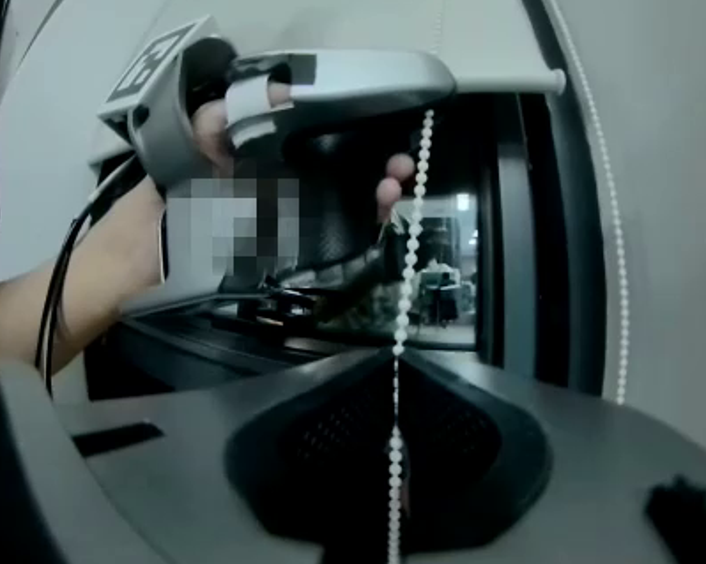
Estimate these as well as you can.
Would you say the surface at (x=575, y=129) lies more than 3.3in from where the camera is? Yes
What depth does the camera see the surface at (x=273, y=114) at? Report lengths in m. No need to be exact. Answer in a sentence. Measured from the camera, the surface at (x=273, y=114) is 0.09m away.
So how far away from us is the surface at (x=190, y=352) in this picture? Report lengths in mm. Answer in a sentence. In this image, the depth of the surface at (x=190, y=352) is roughly 378mm.
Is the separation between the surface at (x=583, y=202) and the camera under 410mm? Yes
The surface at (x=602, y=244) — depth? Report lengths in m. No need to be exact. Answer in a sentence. From the lens, the surface at (x=602, y=244) is about 0.16m away.
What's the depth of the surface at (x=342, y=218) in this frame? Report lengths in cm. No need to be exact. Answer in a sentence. The distance from the camera to the surface at (x=342, y=218) is 15cm.
